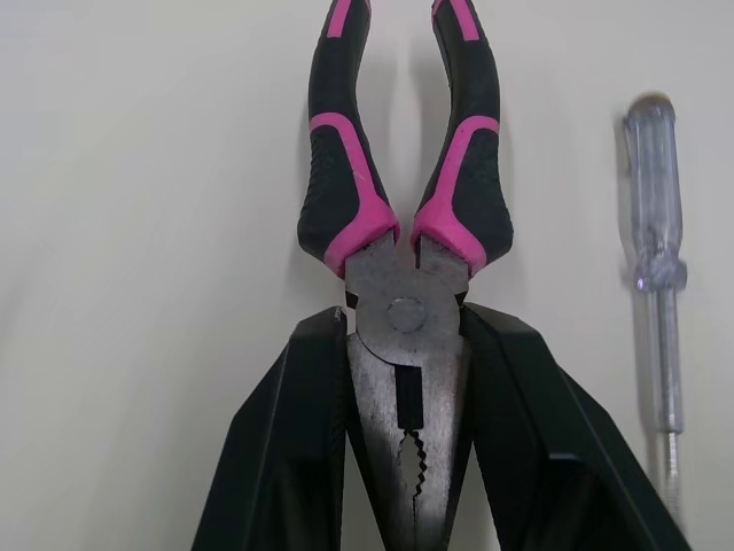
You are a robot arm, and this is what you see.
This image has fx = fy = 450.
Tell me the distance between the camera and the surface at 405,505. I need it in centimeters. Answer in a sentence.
Its depth is about 7.3 centimeters.
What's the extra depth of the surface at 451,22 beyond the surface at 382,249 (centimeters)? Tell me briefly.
About 2.2 centimeters.
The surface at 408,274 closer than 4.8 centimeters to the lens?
No.
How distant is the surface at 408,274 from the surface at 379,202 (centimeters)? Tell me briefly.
Estimated: 1.8 centimeters.
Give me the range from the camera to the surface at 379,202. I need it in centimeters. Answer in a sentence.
The depth is 9.7 centimeters.
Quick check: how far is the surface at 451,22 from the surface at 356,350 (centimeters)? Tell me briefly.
Approximately 9.0 centimeters.
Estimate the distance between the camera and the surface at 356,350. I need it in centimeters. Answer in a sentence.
It's about 8.1 centimeters away.
